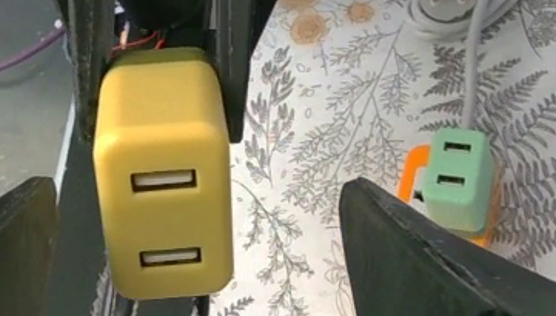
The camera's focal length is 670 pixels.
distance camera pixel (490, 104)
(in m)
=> 0.426 m
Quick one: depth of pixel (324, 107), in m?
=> 0.461 m
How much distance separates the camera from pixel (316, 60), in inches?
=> 18.9 in
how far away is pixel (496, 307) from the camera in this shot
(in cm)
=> 8.0 cm
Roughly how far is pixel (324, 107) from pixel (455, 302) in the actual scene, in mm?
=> 379 mm
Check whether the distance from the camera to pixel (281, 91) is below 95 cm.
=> Yes
